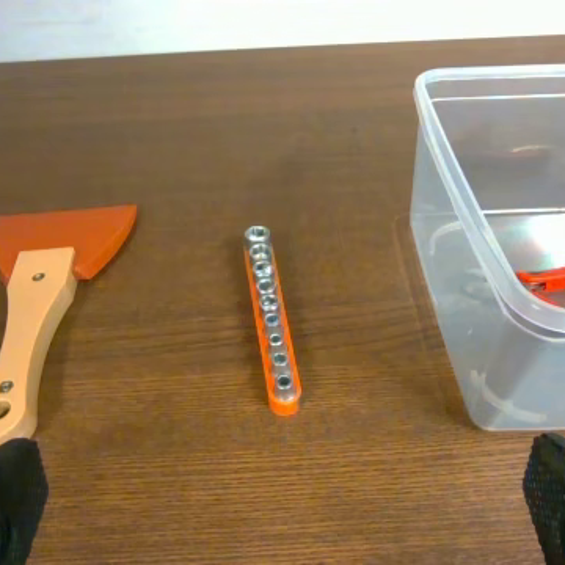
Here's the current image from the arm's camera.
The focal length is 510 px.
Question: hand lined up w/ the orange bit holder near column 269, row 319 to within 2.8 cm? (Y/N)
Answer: N.

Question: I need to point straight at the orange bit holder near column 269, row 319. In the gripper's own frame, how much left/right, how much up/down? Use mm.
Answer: left by 10 / down by 64

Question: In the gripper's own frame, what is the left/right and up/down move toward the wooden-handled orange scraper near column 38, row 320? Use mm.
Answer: left by 135 / down by 66

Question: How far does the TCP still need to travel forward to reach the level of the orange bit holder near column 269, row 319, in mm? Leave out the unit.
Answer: 164

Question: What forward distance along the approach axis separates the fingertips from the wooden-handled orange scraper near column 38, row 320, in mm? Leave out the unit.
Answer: 167

